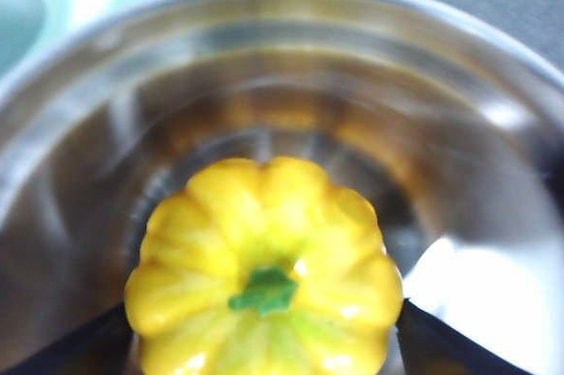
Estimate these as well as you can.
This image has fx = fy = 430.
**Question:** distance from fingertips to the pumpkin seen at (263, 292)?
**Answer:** 1.1 in

